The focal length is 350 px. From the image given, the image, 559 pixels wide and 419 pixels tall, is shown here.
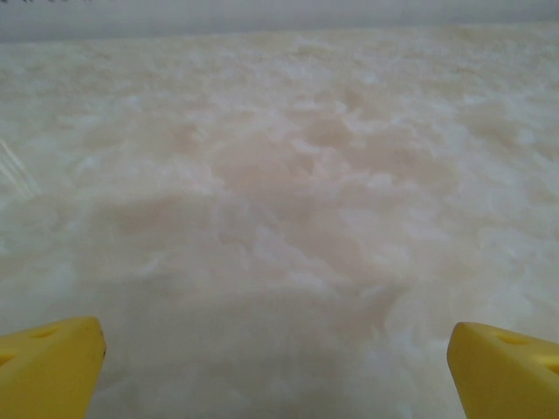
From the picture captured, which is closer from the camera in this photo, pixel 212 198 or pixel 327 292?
pixel 327 292

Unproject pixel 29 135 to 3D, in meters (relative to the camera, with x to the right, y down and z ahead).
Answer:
(-0.191, -0.060, 0.265)

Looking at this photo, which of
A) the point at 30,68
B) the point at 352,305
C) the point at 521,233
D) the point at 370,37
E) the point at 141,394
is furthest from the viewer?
the point at 370,37

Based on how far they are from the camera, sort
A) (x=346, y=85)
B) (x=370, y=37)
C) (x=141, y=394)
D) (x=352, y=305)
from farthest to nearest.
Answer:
(x=370, y=37)
(x=346, y=85)
(x=352, y=305)
(x=141, y=394)

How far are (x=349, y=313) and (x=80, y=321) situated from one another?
0.121 metres

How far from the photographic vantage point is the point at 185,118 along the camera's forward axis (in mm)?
280

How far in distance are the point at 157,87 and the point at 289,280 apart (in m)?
0.229

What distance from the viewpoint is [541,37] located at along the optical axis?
1.280 ft

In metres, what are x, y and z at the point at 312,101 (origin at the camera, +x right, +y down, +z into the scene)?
(0.033, -0.096, 0.297)

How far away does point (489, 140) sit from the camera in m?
0.262

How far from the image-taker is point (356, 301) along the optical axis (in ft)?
0.570

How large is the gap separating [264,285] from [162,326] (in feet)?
0.176

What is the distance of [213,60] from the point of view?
1.142 ft

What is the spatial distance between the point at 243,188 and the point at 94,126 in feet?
0.465

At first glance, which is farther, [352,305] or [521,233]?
[521,233]

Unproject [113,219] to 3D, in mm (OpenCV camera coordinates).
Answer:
(-97, 4, 208)

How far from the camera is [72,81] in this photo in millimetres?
320

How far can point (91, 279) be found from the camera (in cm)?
18.1

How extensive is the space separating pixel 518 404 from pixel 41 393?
0.098 m

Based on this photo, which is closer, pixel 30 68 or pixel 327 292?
pixel 327 292

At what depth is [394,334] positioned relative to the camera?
16.2 cm

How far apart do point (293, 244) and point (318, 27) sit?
33.0 centimetres

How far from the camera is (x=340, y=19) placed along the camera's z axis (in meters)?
0.410
